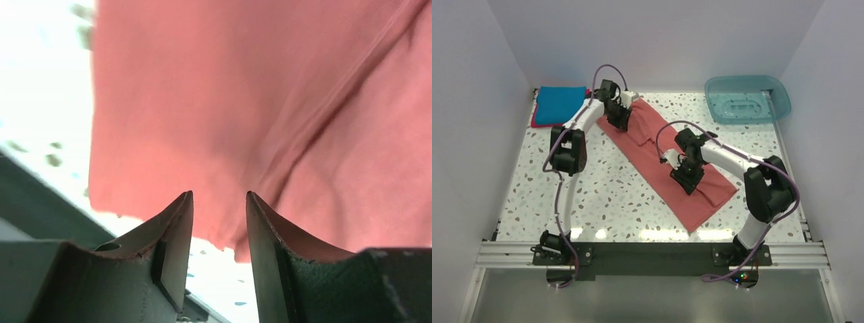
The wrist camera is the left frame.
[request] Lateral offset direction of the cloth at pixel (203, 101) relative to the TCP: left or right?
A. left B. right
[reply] A
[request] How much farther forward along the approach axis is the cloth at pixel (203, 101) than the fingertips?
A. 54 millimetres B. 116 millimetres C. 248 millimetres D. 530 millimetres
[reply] A
